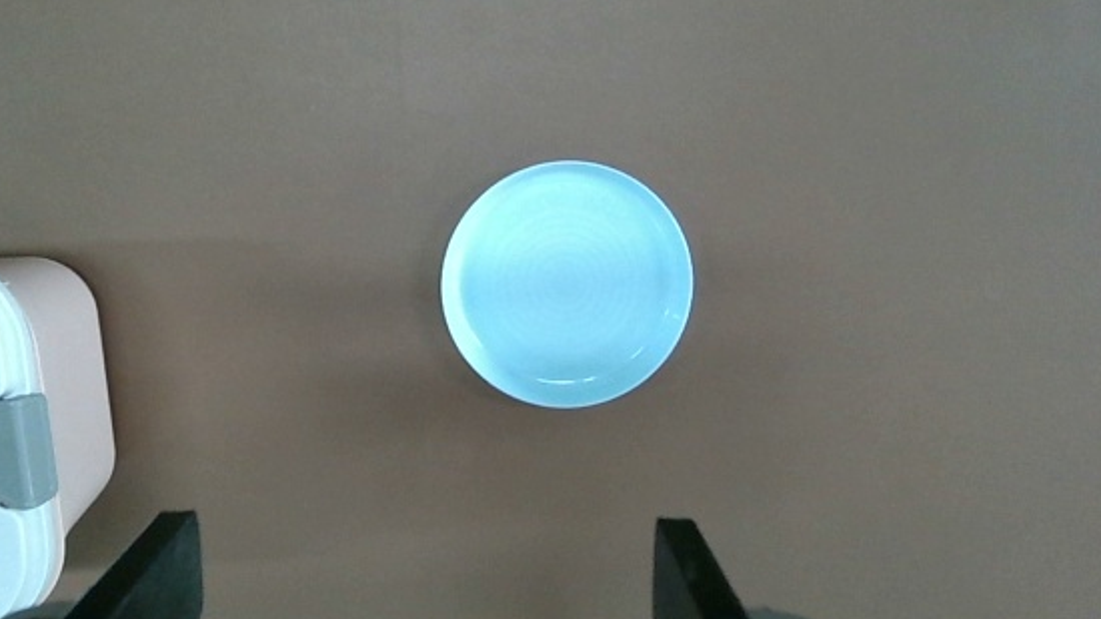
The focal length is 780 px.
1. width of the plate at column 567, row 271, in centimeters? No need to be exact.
18
